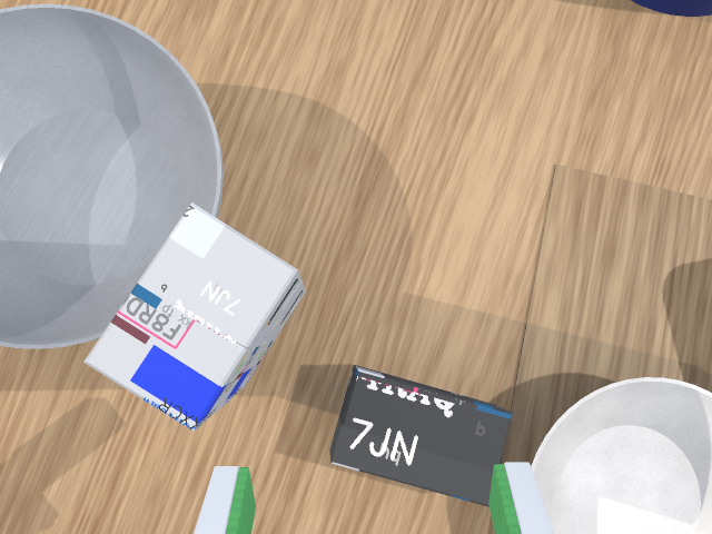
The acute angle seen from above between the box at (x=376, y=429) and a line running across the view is 16°.
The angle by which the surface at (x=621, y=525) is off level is 0°.
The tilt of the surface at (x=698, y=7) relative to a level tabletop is 86°.
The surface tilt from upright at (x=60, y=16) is 5°.
